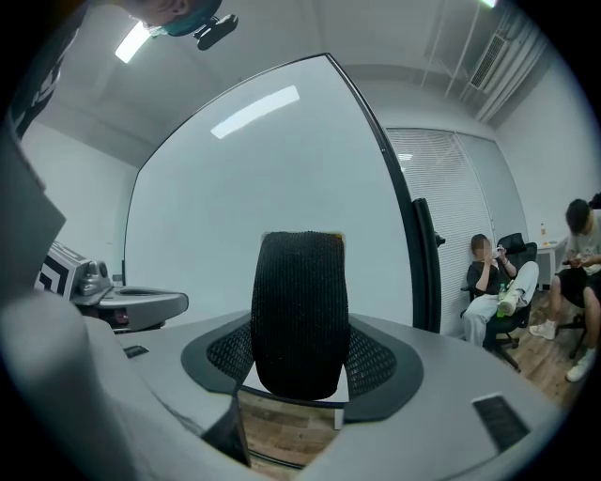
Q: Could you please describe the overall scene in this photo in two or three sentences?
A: This is a wide, fisheye view of an indoor room with white walls, ceiling lights and a wood-look floor. A gripper with dark, mesh-patterned parts is in the foreground, with a dark, ribbed object upright between them and a large white panel behind it. Two people are seated on the right, and part of another person's head is visible at the top left.
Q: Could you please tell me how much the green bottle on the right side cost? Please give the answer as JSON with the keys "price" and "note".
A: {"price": null, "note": "I'm sorry, but the price of the green bottle can't be determined from this photo."}
Q: Say which is more distant from the camera: point (335, 209) or point (354, 367).
A: point (335, 209)
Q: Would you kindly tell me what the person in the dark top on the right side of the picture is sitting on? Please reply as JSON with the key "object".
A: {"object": "a black office chair"}
Q: How far apart are the point at pixel (301, 316) and point (230, 123) in real space, point to point in cm?
A: 45.5cm
